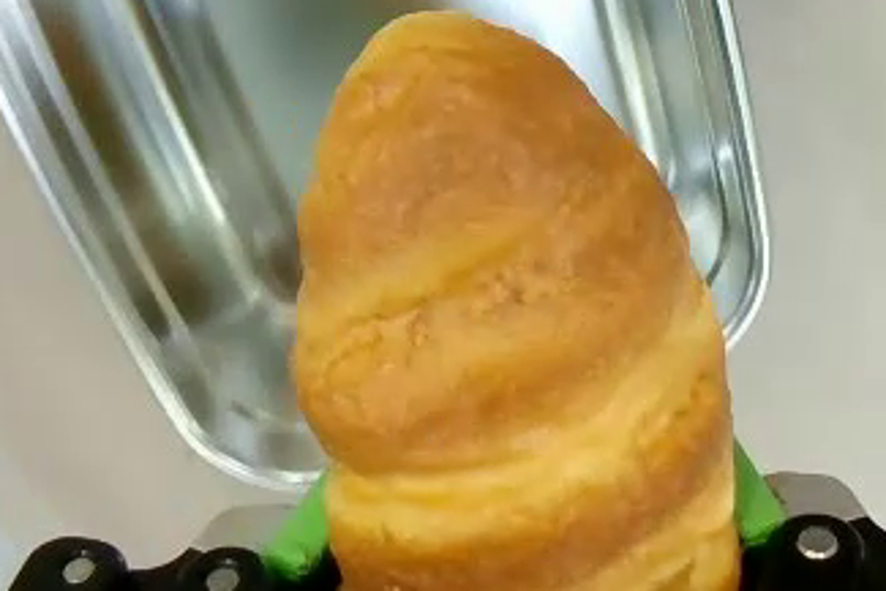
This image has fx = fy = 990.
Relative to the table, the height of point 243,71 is zero centimetres.
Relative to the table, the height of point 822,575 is fifteen centimetres.
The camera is twenty-two centimetres above the table.
